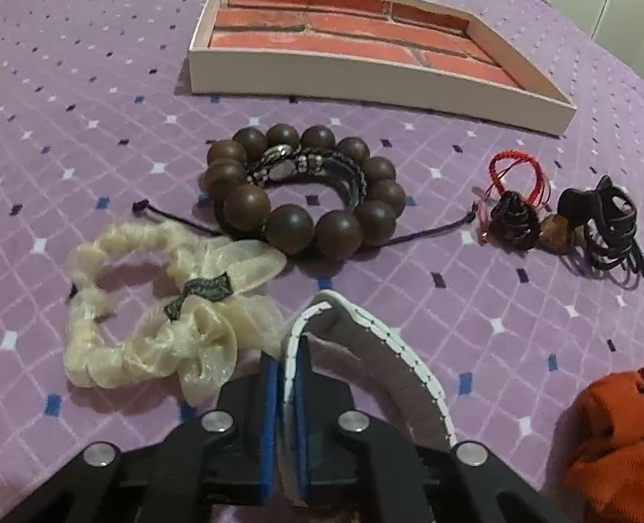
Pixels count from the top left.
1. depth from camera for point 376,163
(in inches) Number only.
7.3
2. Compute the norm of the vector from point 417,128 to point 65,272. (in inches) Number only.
9.1
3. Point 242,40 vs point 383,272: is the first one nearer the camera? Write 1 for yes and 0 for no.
0
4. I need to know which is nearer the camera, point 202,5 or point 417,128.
point 417,128
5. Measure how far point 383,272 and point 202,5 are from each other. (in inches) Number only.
15.4
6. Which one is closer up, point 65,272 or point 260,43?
point 65,272
